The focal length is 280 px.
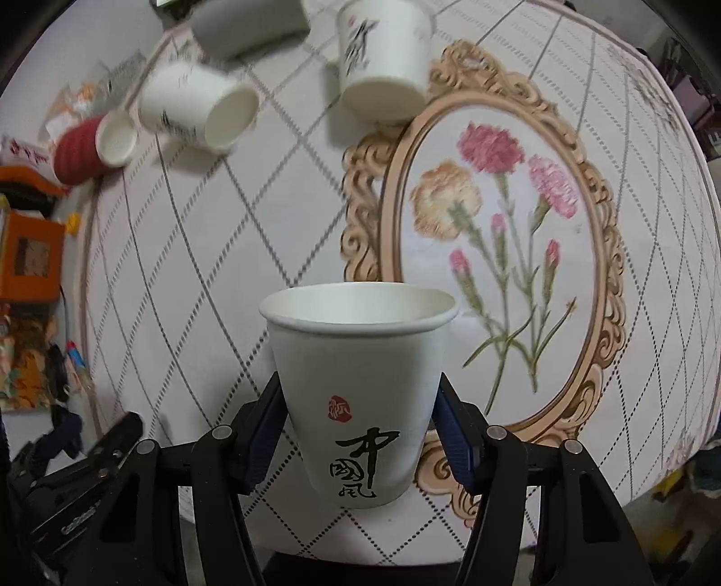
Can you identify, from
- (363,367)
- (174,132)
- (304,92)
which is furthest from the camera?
(304,92)

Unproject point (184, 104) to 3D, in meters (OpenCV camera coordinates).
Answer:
(-0.118, -0.137, 0.123)

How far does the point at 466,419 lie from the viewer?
80mm

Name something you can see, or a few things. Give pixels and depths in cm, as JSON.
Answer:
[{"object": "cup", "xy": [358, 392], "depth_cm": 7.6}]

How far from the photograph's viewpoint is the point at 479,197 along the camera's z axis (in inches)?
6.01

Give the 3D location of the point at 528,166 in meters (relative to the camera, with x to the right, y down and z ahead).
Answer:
(0.117, -0.096, 0.148)

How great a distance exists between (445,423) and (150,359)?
0.225 meters

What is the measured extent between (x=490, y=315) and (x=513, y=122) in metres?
0.146

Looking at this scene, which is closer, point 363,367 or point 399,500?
point 363,367

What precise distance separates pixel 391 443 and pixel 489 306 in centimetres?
10.5

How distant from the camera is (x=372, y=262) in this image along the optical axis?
0.161 metres

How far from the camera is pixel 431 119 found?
157mm

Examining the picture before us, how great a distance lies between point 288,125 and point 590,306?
0.250m

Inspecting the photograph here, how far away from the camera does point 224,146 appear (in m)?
0.165

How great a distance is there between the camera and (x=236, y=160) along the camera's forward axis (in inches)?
6.83

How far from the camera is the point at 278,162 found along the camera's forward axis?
16.9 centimetres

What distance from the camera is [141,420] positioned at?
0.419 ft

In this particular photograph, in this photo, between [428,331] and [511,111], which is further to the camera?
[511,111]
